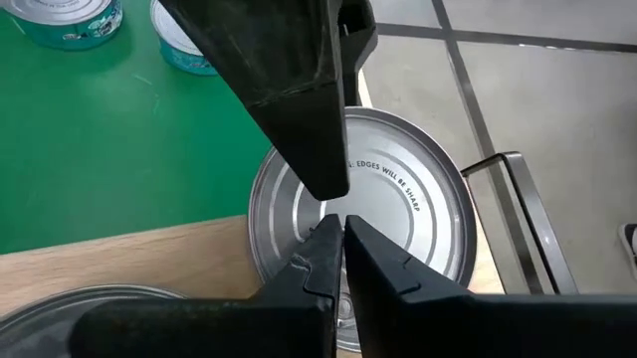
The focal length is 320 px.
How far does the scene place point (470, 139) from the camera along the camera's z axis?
1513 mm

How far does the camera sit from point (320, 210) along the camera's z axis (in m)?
0.12

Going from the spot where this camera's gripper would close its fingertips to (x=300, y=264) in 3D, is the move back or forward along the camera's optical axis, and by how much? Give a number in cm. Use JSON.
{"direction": "back", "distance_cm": 3.8}

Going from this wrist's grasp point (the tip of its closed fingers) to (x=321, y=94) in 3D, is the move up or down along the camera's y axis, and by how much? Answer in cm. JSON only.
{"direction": "up", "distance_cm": 4.0}

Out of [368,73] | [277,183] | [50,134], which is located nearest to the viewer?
[277,183]

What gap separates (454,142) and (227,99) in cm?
137.7

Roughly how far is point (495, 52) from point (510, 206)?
87.5 cm

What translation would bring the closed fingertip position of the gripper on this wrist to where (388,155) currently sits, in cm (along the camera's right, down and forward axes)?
(1.7, -2.7, 1.8)

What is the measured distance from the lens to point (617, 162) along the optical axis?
1753mm

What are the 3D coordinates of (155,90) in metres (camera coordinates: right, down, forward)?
(-0.145, -0.077, 0.289)

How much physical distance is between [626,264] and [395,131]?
206.6 centimetres

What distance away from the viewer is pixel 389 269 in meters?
0.07

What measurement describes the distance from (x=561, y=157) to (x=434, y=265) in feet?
6.42

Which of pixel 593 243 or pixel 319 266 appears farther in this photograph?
pixel 593 243

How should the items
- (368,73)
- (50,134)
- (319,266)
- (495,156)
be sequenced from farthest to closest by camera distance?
1. (368,73)
2. (50,134)
3. (495,156)
4. (319,266)

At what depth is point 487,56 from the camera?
173.5 cm

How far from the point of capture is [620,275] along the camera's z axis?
1498mm

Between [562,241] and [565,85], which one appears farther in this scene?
[565,85]

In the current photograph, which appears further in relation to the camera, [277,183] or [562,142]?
[562,142]

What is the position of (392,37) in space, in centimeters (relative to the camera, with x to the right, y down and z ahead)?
(36.9, -68.0, 157.7)

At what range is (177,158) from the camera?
27.7 centimetres

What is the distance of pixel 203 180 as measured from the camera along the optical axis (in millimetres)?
278

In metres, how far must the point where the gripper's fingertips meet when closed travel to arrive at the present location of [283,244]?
0.02

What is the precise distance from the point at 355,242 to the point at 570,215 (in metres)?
1.89

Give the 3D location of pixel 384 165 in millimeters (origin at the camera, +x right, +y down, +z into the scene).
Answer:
(26, -4, 126)

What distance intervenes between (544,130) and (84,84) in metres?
1.98

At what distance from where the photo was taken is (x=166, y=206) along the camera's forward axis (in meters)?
0.26
